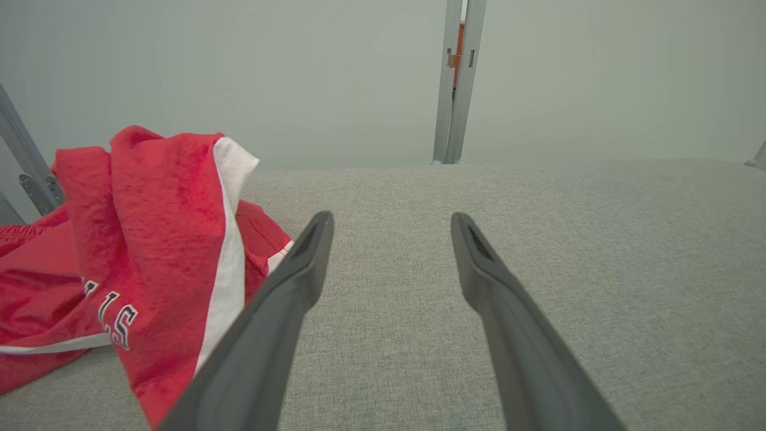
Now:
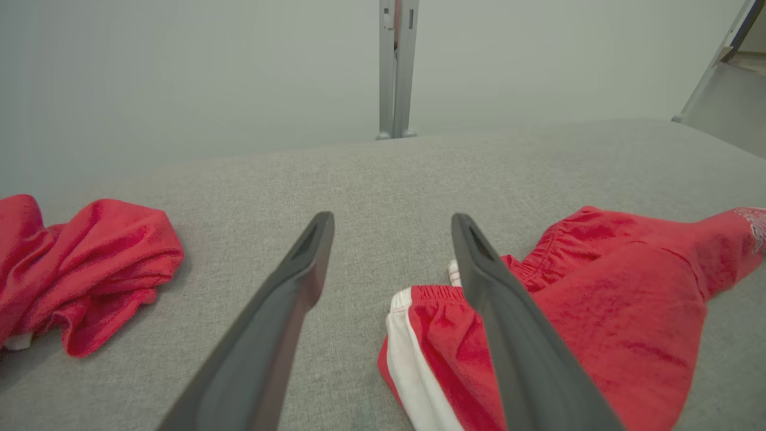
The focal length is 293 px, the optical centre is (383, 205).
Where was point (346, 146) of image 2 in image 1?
[408, 167]
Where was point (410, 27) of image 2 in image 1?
[470, 66]
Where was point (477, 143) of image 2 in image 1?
[534, 172]
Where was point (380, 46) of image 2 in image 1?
[441, 81]
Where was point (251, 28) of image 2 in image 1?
[329, 63]
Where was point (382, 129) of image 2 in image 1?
[435, 157]
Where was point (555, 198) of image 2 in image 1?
[615, 226]
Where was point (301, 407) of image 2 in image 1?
[372, 377]
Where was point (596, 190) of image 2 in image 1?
[659, 221]
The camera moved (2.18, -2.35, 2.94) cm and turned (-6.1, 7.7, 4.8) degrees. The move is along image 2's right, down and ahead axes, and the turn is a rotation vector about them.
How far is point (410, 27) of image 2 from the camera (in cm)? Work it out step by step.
In image 1: (470, 66)
Lens distortion: small
Without the rotation = (470, 66) rotated by (6.1, -7.7, -4.8) degrees = (419, 25)
Shift in x = 419 - 410 = 9 px, too small to triangulate
Depth by eye ~ 59.1 cm
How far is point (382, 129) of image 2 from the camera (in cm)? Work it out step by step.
In image 1: (435, 157)
Lens distortion: small
Without the rotation = (435, 157) rotated by (6.1, -7.7, -4.8) degrees = (390, 123)
Shift in x = 390 - 382 = 8 px, too small to triangulate
Depth by eye ~ 71.4 cm
